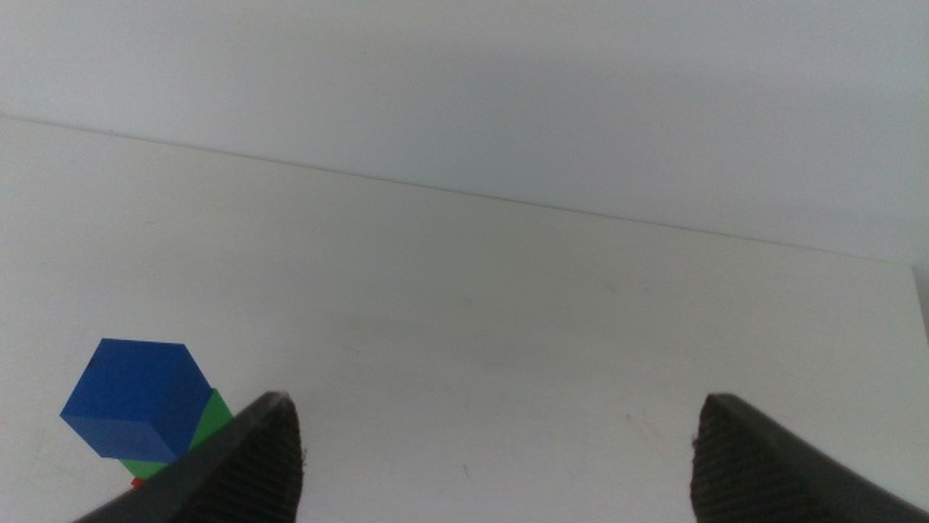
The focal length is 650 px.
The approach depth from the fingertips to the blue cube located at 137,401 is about 219 millimetres.
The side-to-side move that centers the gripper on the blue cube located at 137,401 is 190 millimetres left.
